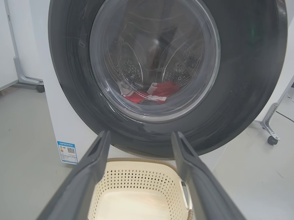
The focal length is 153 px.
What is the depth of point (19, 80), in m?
1.076
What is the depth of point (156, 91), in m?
0.479
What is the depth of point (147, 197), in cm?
55.5
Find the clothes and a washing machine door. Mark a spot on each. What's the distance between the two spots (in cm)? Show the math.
Clothes: at (159, 91), depth ≈ 47.6 cm
Washing machine door: at (241, 78), depth ≈ 33.0 cm
Difference across the image ≈ 16.5 cm
Depth difference = 47.6 - 33.0 = 14.6 cm
Distance = sqrt(difference across the image^2 + depth difference^2) = sqrt(16.5^2 + 14.6^2) = 22.0 cm
